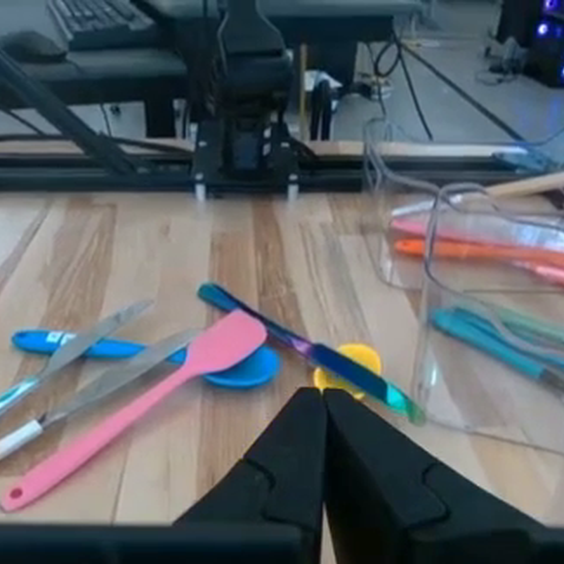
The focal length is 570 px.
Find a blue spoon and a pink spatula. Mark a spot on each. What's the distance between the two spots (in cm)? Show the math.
Blue spoon: at (252, 373), depth: about 39.6 cm
Pink spatula: at (228, 341), depth: about 41.0 cm
Difference in the image plane: about 2.9 cm
Depth difference = 41.0 - 39.6 = 1.4 cm
Straight-line distance = sqrt(difference in the image plane^2 + depth difference^2) = sqrt(2.9^2 + 1.4^2) = 3.2 cm
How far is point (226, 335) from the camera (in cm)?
41.4
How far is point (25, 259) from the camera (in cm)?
52.9
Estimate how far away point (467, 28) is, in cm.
553.0
